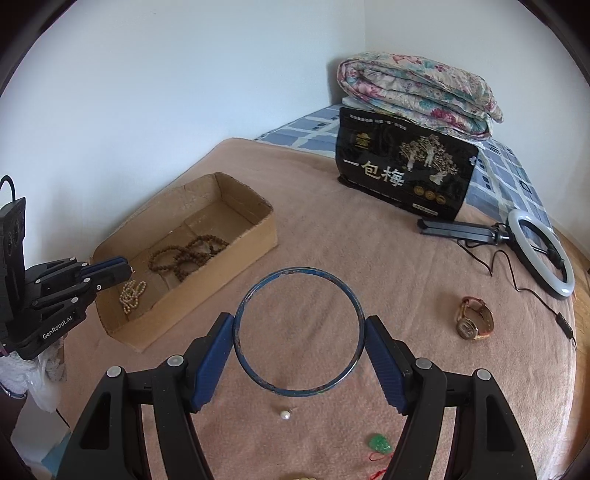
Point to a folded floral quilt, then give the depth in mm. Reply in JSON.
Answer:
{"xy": [417, 92], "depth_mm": 664}

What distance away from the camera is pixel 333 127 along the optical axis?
674mm

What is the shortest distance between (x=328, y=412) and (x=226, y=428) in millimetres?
104

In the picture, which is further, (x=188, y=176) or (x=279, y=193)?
(x=188, y=176)

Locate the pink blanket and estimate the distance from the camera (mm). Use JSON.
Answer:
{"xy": [332, 240], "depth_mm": 324}

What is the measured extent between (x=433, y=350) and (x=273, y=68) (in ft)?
2.699

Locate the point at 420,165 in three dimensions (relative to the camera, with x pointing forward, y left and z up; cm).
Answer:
(29.9, -19.4, 14.3)

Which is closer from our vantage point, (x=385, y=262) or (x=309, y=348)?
(x=309, y=348)

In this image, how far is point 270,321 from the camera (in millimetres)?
251

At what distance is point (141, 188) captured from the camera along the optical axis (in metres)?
0.410

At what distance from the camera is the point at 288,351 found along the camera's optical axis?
22.6 centimetres

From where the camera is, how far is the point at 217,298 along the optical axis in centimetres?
27.2

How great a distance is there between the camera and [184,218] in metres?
0.356

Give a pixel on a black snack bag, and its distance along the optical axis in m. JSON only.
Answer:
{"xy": [402, 170], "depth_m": 0.320}

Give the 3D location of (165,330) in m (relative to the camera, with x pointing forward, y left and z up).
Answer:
(0.237, 0.163, -0.093)

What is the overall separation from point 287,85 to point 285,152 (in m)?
0.386

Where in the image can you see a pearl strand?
(132,295)

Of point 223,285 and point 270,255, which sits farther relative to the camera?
point 270,255

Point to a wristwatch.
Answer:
(474, 318)

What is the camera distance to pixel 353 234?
0.331m

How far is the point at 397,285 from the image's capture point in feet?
0.890

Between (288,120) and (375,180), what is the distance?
1.828 ft

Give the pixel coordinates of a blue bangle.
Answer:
[299, 334]
